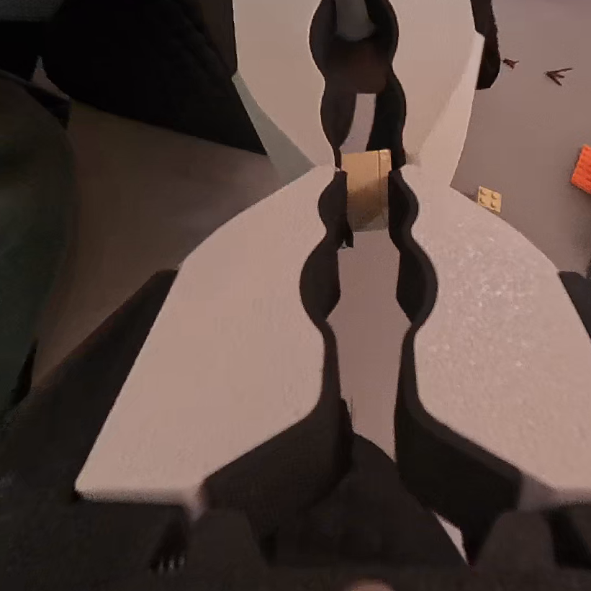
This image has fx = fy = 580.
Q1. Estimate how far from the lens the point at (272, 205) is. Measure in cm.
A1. 11 cm

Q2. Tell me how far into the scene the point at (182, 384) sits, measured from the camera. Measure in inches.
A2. 3 in

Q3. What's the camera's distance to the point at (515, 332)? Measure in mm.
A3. 81 mm

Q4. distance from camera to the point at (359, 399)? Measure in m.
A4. 0.28 m

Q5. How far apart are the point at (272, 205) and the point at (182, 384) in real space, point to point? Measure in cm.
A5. 4 cm

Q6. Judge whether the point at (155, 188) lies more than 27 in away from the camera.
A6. no

